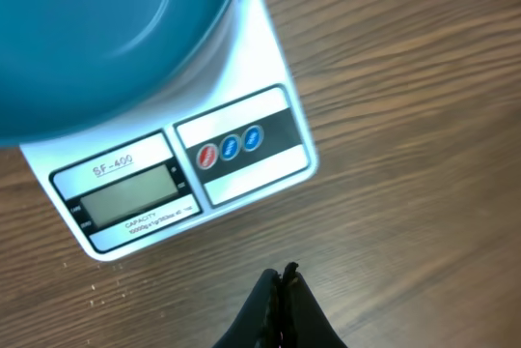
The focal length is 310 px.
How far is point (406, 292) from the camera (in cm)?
24.1
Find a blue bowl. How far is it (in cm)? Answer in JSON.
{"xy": [77, 57], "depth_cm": 15.0}
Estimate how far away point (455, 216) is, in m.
0.237
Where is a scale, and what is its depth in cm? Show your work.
Position in the image: (148, 174)
Edges: (67, 223), (290, 76)
Size in the image = √((290 - 67)² + (223 - 76)²) = 267 px
Physical size ≈ 15.4 cm
Distance = focal length × physical size / size in the image = 310 × 15.4 / 267 = 17.9 cm
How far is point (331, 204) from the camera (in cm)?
22.1
